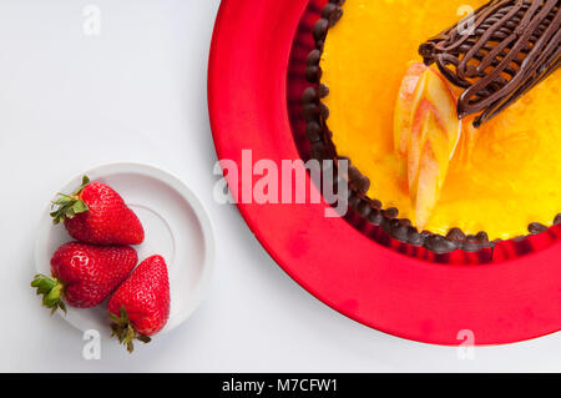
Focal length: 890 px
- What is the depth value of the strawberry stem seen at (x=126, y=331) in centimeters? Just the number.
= 57.3
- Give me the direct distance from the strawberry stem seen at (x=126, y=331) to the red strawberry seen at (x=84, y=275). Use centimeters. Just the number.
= 4.5
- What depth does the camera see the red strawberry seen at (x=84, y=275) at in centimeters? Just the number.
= 56.5
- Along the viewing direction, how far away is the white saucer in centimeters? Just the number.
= 60.8
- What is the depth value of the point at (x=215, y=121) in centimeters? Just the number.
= 59.7
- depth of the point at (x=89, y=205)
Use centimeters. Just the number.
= 56.5
